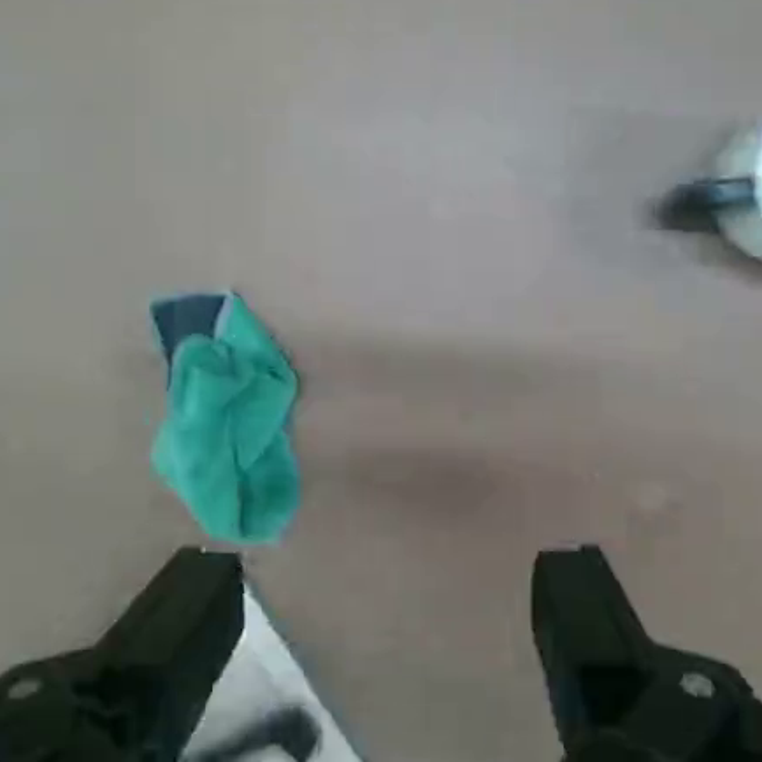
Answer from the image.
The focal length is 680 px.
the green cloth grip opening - 2.9 in.
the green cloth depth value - 16.3 in.
